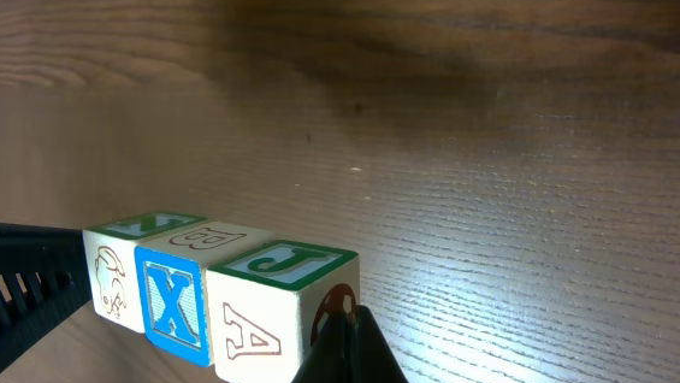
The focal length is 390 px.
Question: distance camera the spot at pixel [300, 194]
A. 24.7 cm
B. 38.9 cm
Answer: A. 24.7 cm

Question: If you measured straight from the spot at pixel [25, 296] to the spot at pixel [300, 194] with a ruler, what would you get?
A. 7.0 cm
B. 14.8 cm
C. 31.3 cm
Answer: B. 14.8 cm

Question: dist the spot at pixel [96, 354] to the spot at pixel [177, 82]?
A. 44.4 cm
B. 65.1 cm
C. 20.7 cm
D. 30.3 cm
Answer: D. 30.3 cm

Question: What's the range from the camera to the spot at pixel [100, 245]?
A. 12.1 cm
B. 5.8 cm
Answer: A. 12.1 cm

